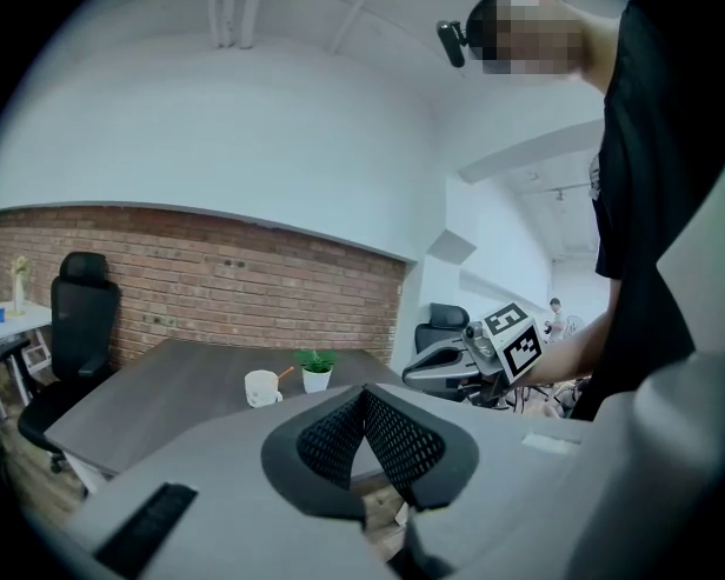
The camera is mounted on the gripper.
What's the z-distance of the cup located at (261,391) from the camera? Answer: 43.3 centimetres from the camera.
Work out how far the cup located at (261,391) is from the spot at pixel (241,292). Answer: Roughly 60.8 centimetres.
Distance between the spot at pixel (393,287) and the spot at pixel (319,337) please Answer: Best guess: 62.5 centimetres.
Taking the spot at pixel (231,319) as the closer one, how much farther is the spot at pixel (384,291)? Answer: The spot at pixel (384,291) sits 42.9 centimetres further back.
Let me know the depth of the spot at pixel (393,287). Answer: It's roughly 128.6 centimetres from the lens.
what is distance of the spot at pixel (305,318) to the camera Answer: The spot at pixel (305,318) sits about 100.8 centimetres away.
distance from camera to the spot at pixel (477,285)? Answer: Estimated at 174.4 centimetres.
